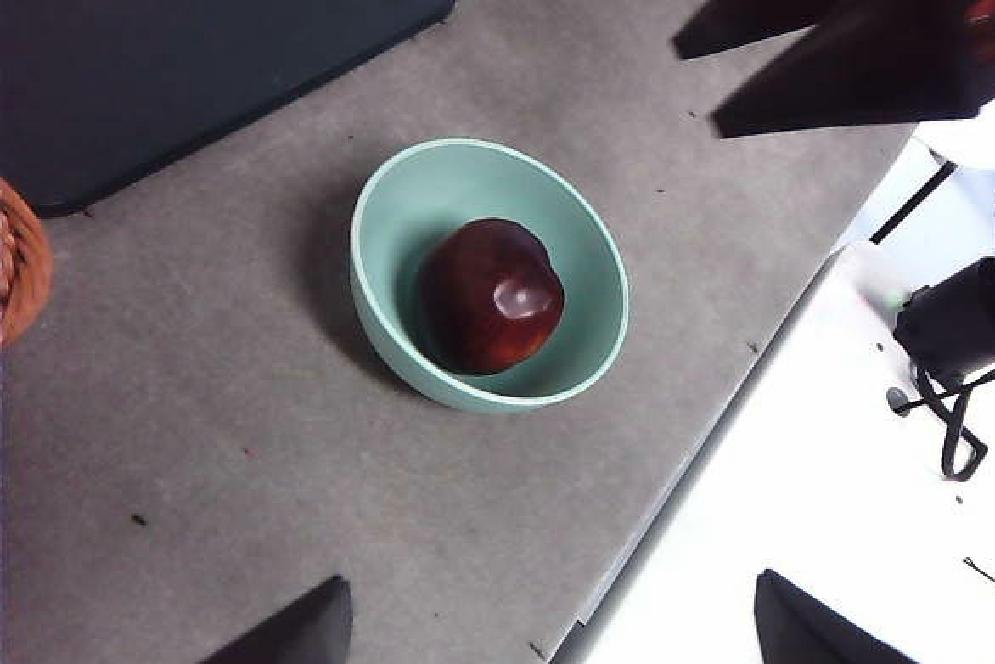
Q: If I wanted my jaws lined up with the teal bowl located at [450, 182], how far would I slide sideways?
A: Probably 4.8 centimeters left.
Q: What forward distance along the tool axis separates the fingertips from the teal bowl?
A: 25.2 centimeters ahead.
